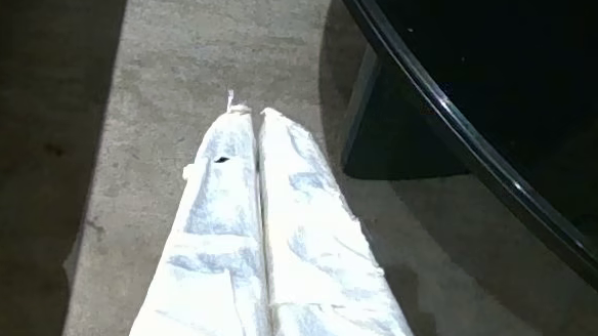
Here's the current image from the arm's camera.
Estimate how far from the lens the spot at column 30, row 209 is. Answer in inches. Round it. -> 28 inches
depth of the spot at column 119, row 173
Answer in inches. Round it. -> 30 inches
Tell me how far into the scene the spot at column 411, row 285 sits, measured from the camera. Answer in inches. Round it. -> 31 inches
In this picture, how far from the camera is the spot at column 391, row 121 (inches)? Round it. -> 27 inches
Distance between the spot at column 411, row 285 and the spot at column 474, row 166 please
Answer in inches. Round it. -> 18 inches
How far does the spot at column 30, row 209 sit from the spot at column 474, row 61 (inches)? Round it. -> 21 inches
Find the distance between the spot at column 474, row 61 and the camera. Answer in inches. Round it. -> 15 inches
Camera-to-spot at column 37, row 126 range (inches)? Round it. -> 30 inches
